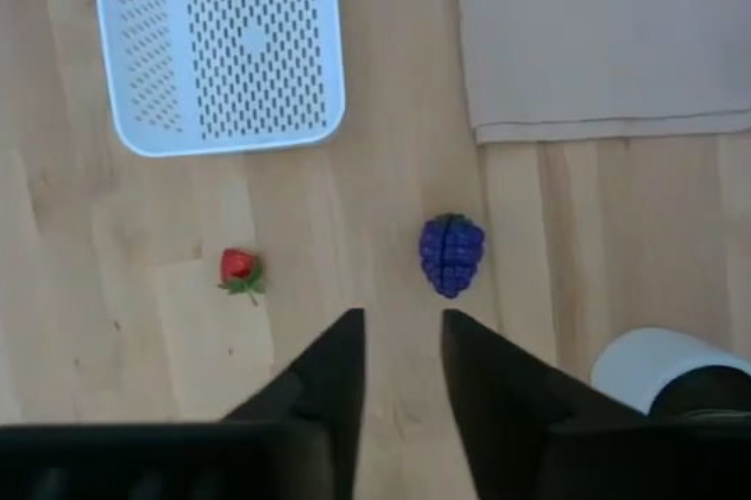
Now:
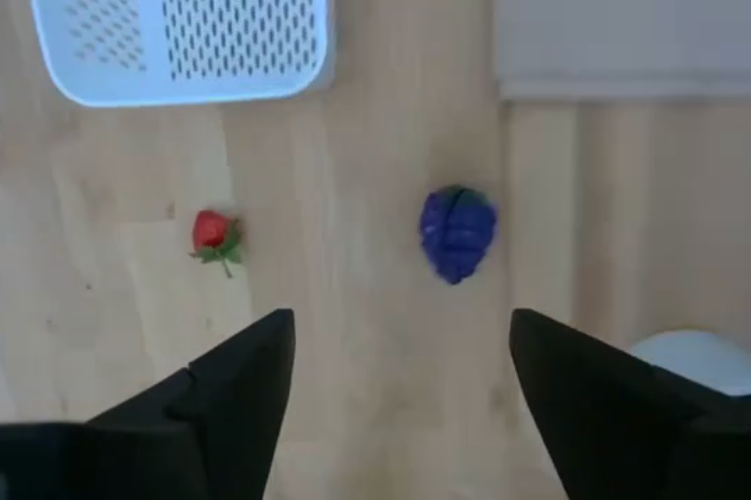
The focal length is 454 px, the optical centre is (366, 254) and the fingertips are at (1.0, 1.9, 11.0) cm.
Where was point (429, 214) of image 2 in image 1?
[426, 238]
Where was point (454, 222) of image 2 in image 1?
[449, 243]
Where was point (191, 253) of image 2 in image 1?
[220, 284]
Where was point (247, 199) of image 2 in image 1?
[268, 235]
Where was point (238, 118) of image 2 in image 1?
[259, 167]
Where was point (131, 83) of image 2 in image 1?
[172, 140]
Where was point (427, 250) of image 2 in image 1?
[426, 270]
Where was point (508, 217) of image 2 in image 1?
[492, 238]
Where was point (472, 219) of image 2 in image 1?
[464, 239]
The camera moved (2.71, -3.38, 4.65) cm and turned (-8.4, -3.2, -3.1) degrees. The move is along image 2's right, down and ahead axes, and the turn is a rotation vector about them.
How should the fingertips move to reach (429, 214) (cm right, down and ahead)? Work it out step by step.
In image 1: (426, 238)
Lens distortion: small
With the camera's turn undone = (426, 238) rotated by (8.4, 3.2, 3.1) degrees = (456, 174)
Disparity in y = 174 - 214 = -40 px
Pixels from centre = 174 - 254 = -80 px
Depth = (focal length * move down - pixels from centre * move ahead) / disparity = (454 * (-3.38) - (-80) * 4.65) / (-40) = (-1534.52 - (-372)) / (-40) = -1162.52 / (-40) = 29.1 cm
Right of the camera = (x - centre x) * depth / focal length = (429 - 366) * 29.1 / 454 = 4.0 cm
Down from the camera = (y - centre y) * depth / focal length = (214 - 254) * 29.1 / 454 = -2.6 cm
From the fingertips = (right, down, depth) - fingertips = (4.0, -2.6, 29.1) - (1.0, 1.9, 11.0) = (3.0, -4.5, 18.1) cm
Between the fingers? no
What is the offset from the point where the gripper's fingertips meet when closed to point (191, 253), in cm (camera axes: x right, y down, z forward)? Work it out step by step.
In image 1: (220, 284)
Lens distortion: small
With the camera's turn undone = (220, 284) rotated by (8.4, 3.2, 3.1) degrees = (248, 210)
Disparity in x = 248 - 191 = 57 px
Pixels from centre = 248 - 366 = -118 px
Depth = (focal length * move right - pixels from centre * move ahead) / disparity = (454 * 2.71 - (-118) * 4.65) / 57 = (1230.34 - (-548.7)) / 57 = 1779.04 / 57 = 31.2 cm
Right of the camera = (x - centre x) * depth / focal length = (191 - 366) * 31.2 / 454 = -12.0 cm
Down from the camera = (y - centre y) * depth / focal length = (253 - 254) * 31.2 / 454 = -0.1 cm
From the fingertips = (right, down, depth) - fingertips = (-12.0, -0.1, 31.2) - (1.0, 1.9, 11.0) = (-13.0, -2.0, 20.2) cm
Between the fingers? no
